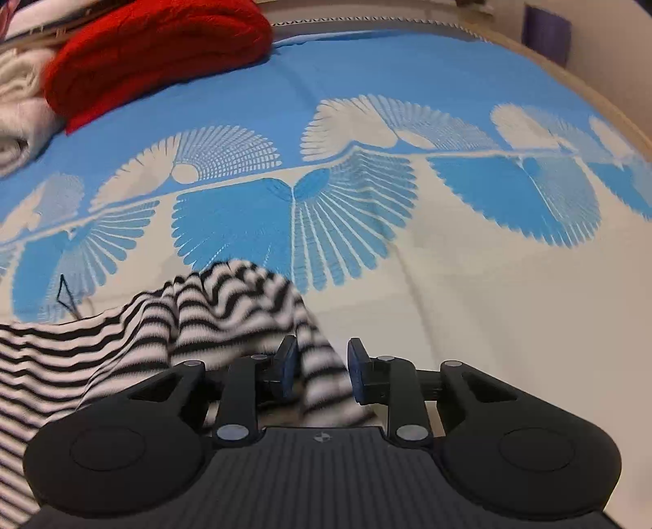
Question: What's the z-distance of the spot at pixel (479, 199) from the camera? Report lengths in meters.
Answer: 0.282 meters.

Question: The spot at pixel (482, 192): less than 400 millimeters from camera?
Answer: Yes.

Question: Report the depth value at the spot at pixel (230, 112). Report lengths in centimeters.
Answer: 42.7 centimeters.

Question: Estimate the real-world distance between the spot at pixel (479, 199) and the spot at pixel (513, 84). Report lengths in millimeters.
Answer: 485 millimeters.

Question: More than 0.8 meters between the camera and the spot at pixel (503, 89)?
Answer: No.

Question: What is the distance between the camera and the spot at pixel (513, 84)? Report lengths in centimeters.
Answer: 49.0 centimeters.

